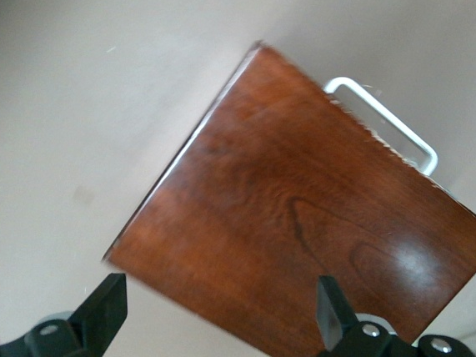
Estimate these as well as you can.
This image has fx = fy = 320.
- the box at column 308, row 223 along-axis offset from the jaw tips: 16 centimeters
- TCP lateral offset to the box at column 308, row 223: 7 centimeters to the right
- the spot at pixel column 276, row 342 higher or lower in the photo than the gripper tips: lower
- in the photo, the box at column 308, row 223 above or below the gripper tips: above
